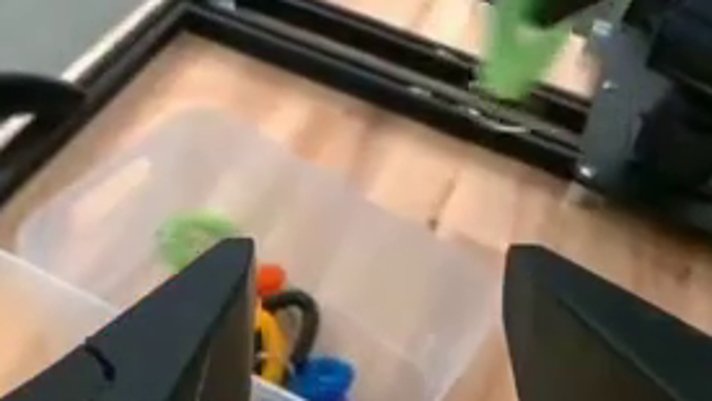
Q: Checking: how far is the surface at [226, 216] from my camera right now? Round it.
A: Roughly 20 inches
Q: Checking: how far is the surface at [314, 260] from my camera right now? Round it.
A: Roughly 19 inches
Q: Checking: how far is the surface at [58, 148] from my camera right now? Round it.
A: Roughly 20 inches
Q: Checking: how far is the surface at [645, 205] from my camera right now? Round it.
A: Roughly 22 inches
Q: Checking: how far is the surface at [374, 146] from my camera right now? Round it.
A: Roughly 23 inches
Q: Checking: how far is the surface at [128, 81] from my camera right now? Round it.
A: Roughly 22 inches
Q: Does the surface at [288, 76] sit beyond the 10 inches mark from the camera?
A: Yes
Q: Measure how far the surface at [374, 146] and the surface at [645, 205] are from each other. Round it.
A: Roughly 7 inches
